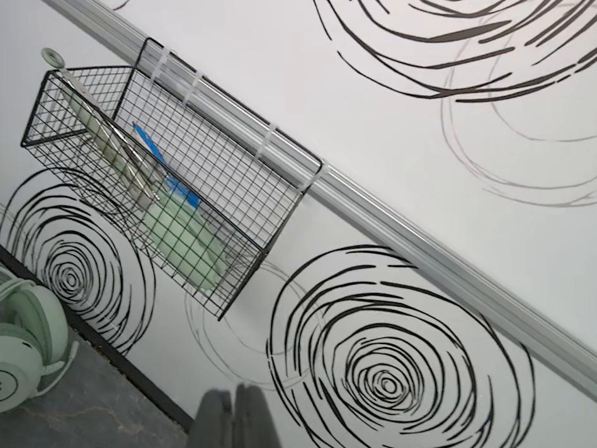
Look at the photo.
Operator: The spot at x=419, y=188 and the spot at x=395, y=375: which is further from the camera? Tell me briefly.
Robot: Probably the spot at x=395, y=375.
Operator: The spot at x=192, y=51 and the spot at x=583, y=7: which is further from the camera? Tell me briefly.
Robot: Probably the spot at x=192, y=51.
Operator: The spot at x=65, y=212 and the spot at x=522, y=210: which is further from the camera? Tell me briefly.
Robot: Probably the spot at x=65, y=212.
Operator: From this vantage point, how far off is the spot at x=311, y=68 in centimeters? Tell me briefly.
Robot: The depth is 48.3 cm.
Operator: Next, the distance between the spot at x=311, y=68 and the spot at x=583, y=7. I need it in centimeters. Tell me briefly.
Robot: Looks like 25.3 cm.
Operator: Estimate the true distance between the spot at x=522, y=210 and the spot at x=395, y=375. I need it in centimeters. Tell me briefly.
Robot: Best guess: 24.5 cm.
